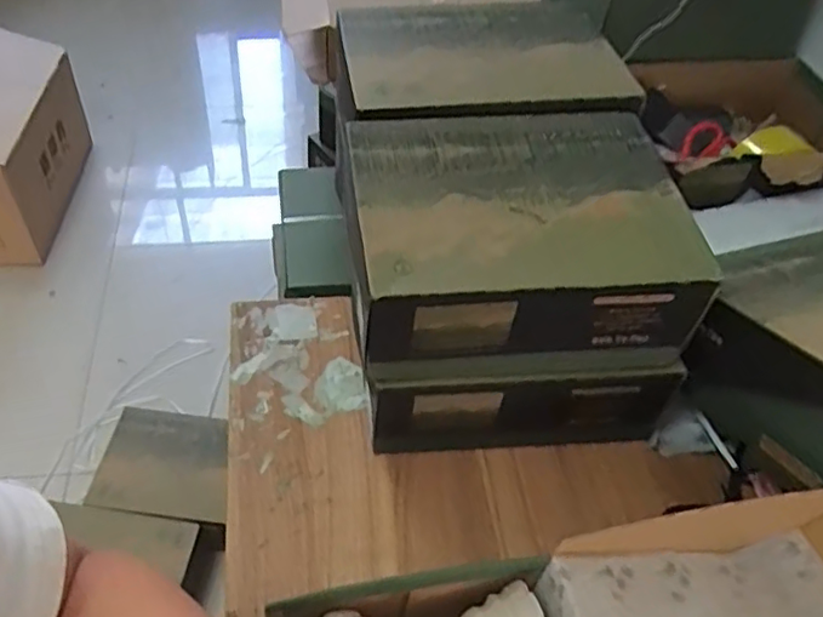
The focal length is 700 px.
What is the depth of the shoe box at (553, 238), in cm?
73.3
